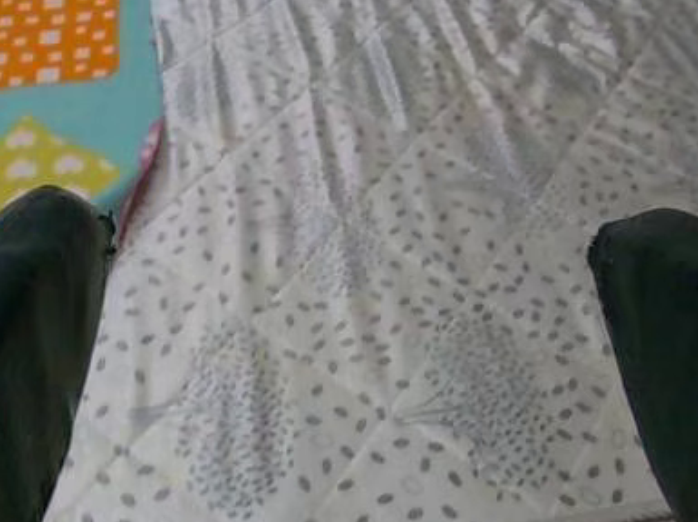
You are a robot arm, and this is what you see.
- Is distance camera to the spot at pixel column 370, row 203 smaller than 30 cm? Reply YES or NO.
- NO
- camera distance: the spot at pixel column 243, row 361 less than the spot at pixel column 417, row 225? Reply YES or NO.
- YES
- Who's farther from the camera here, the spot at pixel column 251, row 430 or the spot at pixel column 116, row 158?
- The spot at pixel column 116, row 158
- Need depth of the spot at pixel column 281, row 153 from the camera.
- 52.9 cm
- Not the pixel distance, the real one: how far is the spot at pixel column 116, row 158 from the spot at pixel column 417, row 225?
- 21.1 cm
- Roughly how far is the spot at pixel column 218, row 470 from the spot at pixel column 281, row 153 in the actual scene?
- 23.3 cm
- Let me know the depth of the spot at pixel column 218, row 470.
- 38.9 cm
